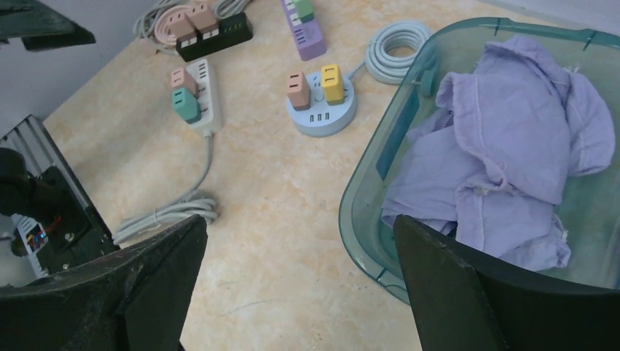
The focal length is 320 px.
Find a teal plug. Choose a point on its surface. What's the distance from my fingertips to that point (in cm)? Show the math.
Where the fingertips would meet: at (301, 221), depth ≈ 14.9 cm
Teal plug: at (186, 106), depth ≈ 50.6 cm
Forward = object depth − fingertip depth = 50.6 − 14.9 = 35.7 cm
Right of the fingertips ≈ -19.5 cm
Down from the fingertips ≈ -13.5 cm
Total distance = √(forward² + right² + down²) = √(35.7² + (-19.5)² + (-13.5)²) = 42.9 cm
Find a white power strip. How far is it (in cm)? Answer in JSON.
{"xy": [210, 124], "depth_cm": 53.9}
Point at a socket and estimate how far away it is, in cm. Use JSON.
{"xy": [324, 120], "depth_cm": 47.4}
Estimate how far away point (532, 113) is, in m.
0.328
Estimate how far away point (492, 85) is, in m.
0.333
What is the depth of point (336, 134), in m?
0.491
